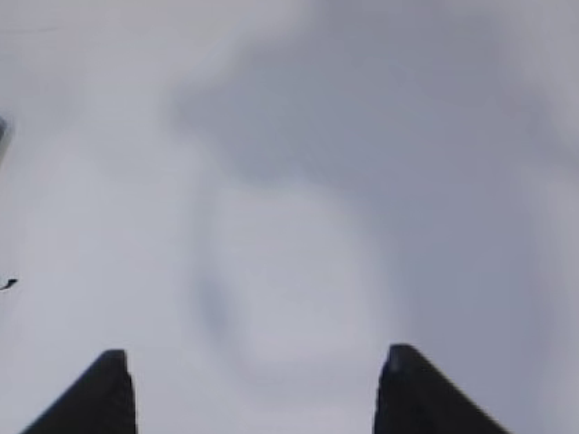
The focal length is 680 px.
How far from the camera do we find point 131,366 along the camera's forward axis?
32.0 cm

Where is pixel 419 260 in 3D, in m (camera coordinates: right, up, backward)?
(0.059, -0.020, -0.311)

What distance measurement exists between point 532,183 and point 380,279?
7.9cm

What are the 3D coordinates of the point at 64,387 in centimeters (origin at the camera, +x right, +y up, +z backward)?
(-10.9, -8.2, -32.3)

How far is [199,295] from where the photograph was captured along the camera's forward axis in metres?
0.318

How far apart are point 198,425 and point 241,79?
16.4cm

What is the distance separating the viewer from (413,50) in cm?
30.8

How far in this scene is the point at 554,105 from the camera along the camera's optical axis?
12.00 inches

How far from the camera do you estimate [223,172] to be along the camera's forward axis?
1.036 feet

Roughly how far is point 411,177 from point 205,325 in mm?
117

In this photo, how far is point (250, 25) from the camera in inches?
12.33

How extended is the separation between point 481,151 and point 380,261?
0.066m

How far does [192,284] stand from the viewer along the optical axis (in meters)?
0.318

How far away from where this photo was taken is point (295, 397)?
316mm

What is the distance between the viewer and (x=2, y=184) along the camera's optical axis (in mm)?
323

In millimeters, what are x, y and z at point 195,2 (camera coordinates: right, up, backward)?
(-44, 100, -315)

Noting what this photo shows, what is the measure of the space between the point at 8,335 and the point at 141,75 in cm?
14.1

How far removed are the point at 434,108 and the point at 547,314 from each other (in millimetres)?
104
